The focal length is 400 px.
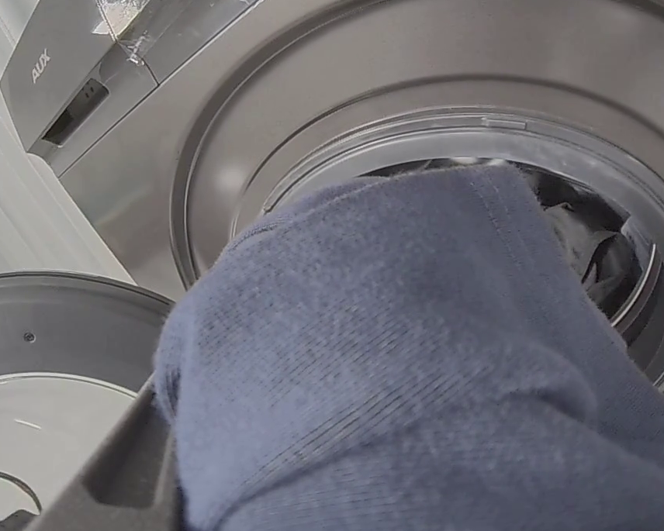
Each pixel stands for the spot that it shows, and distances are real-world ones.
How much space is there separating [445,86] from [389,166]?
0.170 feet

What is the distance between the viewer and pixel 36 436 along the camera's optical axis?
27.7cm

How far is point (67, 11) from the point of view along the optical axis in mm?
197

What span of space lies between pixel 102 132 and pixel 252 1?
175 mm

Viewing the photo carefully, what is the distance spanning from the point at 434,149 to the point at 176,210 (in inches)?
8.04

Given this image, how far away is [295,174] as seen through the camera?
9.65 inches

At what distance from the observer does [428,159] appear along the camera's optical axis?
0.209 m

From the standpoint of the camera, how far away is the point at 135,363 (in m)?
0.324

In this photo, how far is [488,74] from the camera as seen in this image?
0.177m

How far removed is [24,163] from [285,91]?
144.7 cm

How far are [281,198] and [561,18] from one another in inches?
7.26

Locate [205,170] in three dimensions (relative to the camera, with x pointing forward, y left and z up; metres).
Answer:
(0.272, 0.088, 0.066)

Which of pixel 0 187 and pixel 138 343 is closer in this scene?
pixel 138 343

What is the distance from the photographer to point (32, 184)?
3.952 feet

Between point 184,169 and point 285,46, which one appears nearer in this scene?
point 285,46

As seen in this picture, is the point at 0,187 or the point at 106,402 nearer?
the point at 106,402

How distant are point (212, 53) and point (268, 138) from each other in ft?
0.210

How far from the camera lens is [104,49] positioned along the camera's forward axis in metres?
0.201

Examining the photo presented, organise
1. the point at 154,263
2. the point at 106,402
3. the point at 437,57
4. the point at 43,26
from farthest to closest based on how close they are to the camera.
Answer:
the point at 154,263, the point at 106,402, the point at 43,26, the point at 437,57

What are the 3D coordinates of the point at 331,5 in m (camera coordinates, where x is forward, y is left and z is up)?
(0.163, -0.006, 0.118)

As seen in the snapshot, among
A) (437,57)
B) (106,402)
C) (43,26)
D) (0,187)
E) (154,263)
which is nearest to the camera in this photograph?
(437,57)

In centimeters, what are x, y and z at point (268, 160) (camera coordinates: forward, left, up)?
(25.1, 4.0, 6.7)

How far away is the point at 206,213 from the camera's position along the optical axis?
304mm
